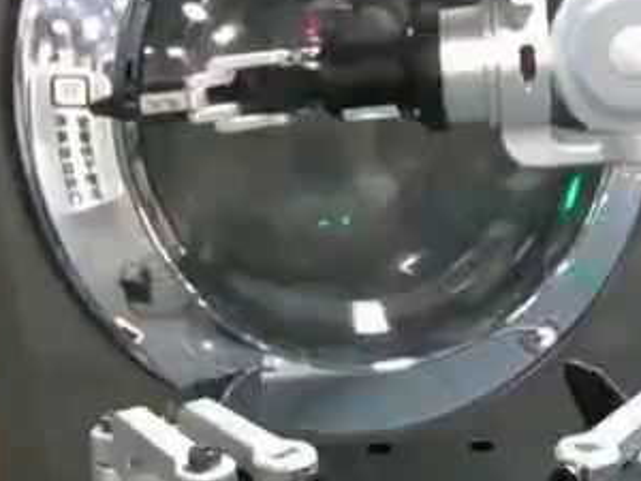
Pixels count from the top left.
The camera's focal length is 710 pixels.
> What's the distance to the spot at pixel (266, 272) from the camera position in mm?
627 mm
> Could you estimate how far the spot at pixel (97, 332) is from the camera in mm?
588 mm
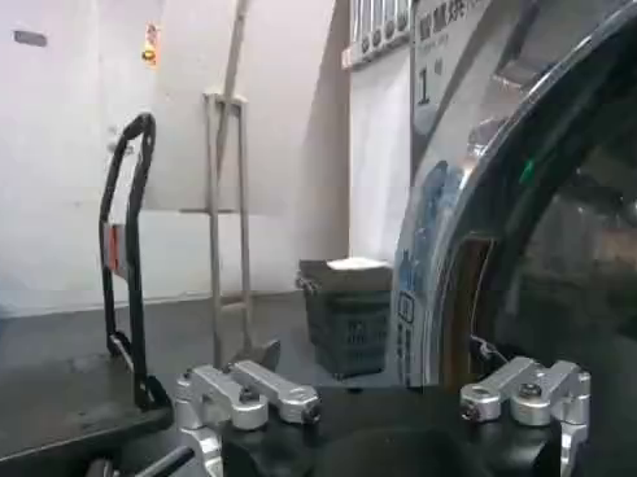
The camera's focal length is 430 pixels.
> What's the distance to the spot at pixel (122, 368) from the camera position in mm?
1281 mm
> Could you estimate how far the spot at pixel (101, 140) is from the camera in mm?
2924 mm
